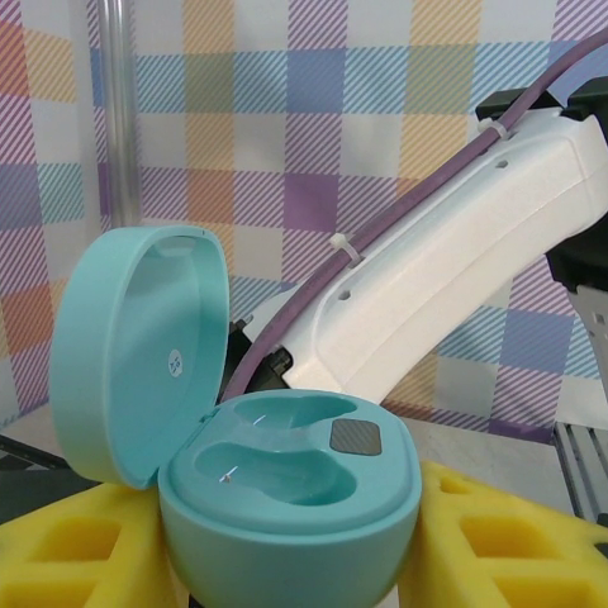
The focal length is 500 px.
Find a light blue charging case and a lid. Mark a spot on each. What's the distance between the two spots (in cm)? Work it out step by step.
Light blue charging case: pixel (290, 488), depth ≈ 7.6 cm
Lid: pixel (138, 347), depth ≈ 7.9 cm
Difference across the image ≈ 3.2 cm
Depth difference = 7.9 - 7.6 = 0.3 cm
Distance = √(difference across the image² + depth difference²) = √(3.2² + 0.3²) = 3.2 cm
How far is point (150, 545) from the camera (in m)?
0.06
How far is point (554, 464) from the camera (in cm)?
62.7
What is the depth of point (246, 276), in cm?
85.2
